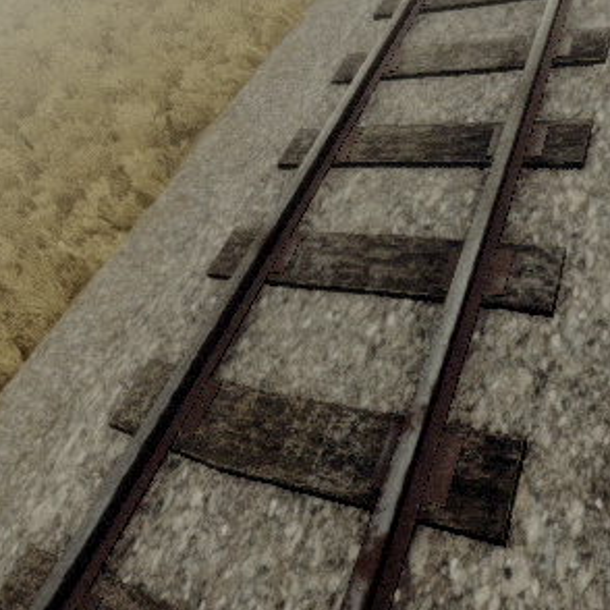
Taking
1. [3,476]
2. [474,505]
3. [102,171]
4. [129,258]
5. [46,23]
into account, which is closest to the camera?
[474,505]

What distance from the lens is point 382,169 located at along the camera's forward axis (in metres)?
5.11

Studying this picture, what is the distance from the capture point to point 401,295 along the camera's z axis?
421 cm

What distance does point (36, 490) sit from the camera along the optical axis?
446 centimetres

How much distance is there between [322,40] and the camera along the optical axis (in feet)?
23.8

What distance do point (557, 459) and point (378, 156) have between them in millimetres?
2691

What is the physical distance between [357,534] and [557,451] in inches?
40.2

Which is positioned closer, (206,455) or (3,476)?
(206,455)

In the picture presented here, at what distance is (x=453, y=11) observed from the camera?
628 centimetres

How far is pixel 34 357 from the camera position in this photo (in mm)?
5582

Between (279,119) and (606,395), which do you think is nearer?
(606,395)

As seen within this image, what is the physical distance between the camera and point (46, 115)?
9372mm

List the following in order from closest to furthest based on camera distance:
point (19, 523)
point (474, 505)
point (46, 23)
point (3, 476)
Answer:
point (474, 505) < point (19, 523) < point (3, 476) < point (46, 23)

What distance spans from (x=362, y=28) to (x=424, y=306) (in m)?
4.00

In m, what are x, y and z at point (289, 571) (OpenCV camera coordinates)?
(-0.07, 1.21, 3.49)

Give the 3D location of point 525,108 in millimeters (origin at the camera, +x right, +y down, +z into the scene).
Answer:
(1607, -1430, 4606)

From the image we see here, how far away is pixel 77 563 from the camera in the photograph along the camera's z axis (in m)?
3.74

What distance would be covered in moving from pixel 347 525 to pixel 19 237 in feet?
17.4

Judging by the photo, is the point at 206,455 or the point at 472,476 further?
the point at 206,455

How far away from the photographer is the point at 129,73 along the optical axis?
8611 millimetres

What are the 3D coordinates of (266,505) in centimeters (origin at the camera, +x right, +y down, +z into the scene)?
(-20, 98, 374)

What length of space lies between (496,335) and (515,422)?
1.74 ft

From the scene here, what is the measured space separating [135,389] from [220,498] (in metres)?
1.06
